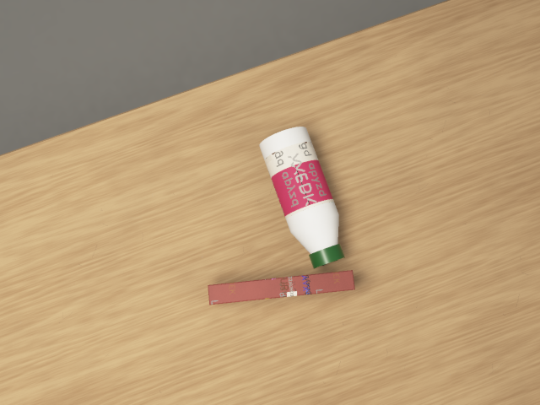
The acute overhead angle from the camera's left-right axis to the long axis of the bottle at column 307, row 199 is 70 deg.
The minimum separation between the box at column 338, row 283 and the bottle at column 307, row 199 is 0.5 centimeters.
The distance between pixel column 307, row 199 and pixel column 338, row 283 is 7.7 centimeters.
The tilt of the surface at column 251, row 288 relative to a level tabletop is 0 deg.
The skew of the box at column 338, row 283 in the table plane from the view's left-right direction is 6 deg.
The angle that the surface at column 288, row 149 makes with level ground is 3 deg.
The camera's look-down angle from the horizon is 81 deg.
